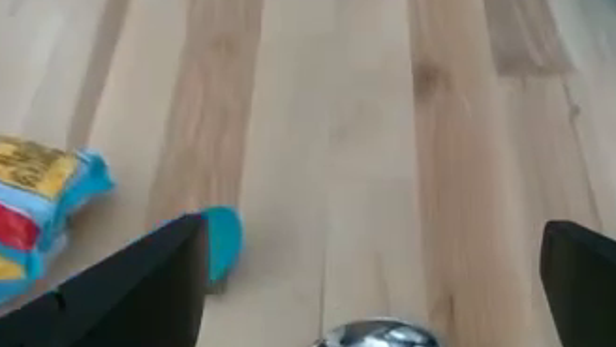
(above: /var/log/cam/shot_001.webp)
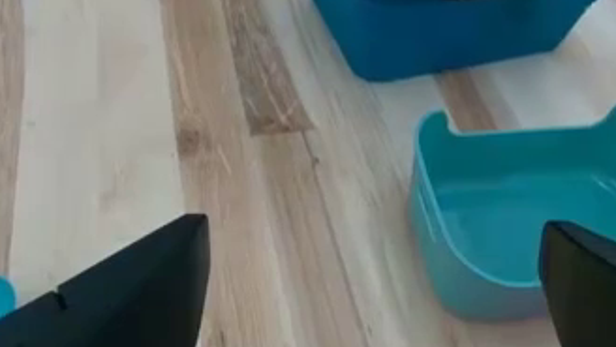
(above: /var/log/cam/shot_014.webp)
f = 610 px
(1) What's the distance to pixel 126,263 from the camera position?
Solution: about 0.085m
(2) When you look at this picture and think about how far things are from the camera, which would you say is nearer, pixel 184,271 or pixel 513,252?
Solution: pixel 184,271
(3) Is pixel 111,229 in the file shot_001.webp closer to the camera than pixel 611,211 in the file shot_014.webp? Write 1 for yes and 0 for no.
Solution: 1
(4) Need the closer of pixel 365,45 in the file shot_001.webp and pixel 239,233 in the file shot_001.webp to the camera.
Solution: pixel 239,233 in the file shot_001.webp
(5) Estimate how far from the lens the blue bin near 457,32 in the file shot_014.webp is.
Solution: about 0.384m
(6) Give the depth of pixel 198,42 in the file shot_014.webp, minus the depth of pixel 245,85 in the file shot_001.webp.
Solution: 0.075m
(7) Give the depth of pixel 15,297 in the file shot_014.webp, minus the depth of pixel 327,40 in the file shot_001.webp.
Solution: -0.051m
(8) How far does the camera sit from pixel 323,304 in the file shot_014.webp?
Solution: about 0.308m
